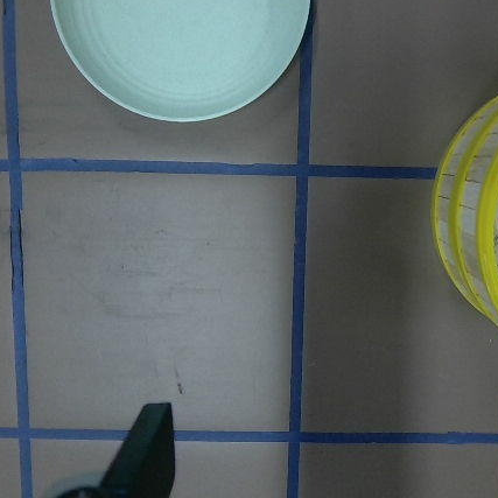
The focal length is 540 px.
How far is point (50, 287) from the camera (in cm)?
46.7
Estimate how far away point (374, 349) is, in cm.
47.8
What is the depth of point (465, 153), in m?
0.40
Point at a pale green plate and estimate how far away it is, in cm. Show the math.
Location: (181, 26)
Edges: (57, 29), (303, 29)
Apparent span = 303 - 57 = 246 px
Actual span ≈ 19.0 cm
Depth = focal length * actual span / apparent span = 540 * 19.0 / 246 = 41.7 cm
